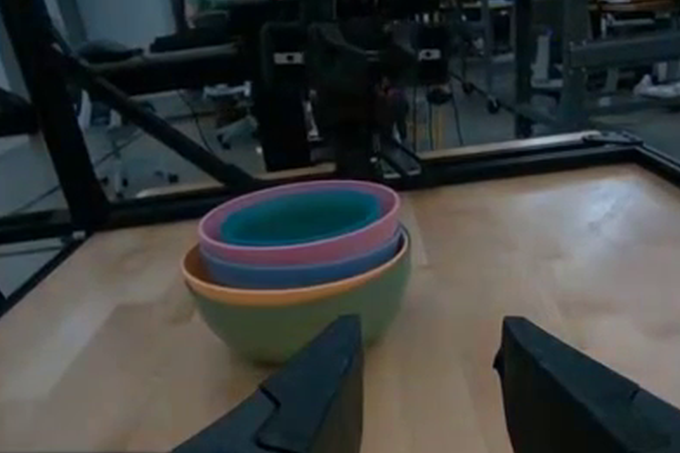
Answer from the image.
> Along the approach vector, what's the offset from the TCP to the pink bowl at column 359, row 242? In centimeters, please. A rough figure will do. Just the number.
25
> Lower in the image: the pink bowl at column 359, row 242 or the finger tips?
the finger tips
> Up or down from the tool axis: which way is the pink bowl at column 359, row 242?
down
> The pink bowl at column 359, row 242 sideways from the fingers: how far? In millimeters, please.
17 left
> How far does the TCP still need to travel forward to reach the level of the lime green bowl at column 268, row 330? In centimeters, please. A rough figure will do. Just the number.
23
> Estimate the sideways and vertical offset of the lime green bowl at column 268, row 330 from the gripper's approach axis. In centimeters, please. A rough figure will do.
8 left, then 12 down
